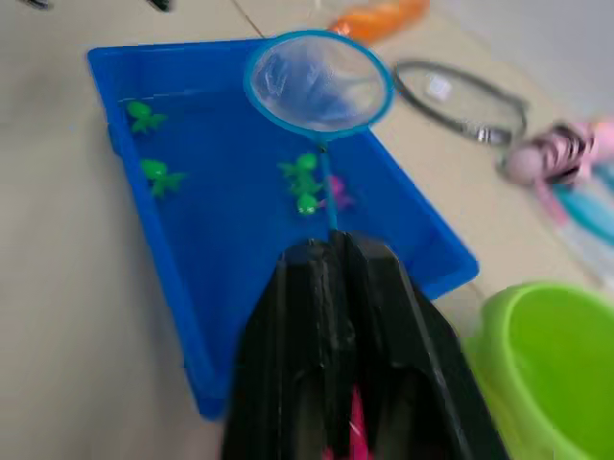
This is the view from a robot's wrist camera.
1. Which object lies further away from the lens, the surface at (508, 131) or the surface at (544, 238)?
the surface at (508, 131)
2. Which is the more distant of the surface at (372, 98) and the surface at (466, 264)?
the surface at (466, 264)
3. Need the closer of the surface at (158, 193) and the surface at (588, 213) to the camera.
the surface at (158, 193)
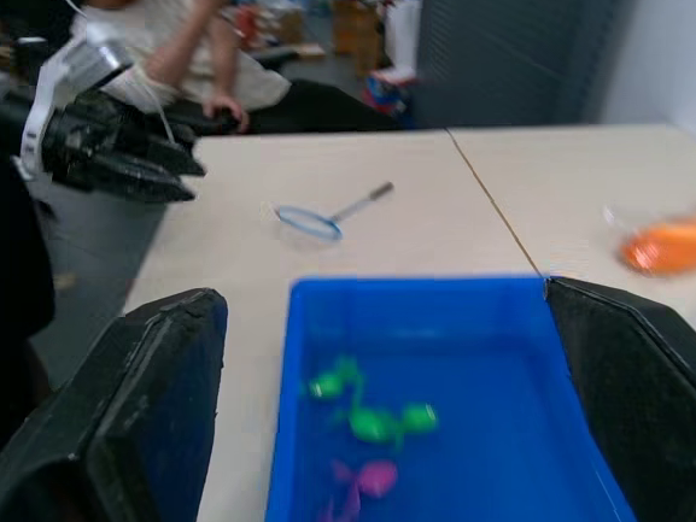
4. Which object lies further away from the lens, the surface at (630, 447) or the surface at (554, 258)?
the surface at (554, 258)
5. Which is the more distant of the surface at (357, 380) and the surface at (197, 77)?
the surface at (197, 77)
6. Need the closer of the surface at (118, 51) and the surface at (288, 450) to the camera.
the surface at (288, 450)
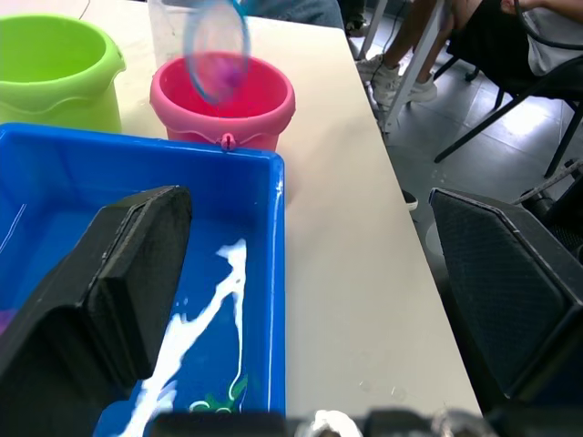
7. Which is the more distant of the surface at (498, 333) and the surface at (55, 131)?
the surface at (55, 131)
